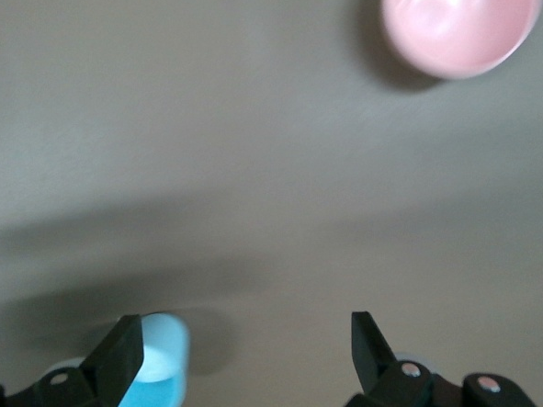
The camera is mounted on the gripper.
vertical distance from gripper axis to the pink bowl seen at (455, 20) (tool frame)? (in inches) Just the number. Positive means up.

7.8

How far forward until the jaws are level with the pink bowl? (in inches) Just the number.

7.8

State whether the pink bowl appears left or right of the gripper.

right

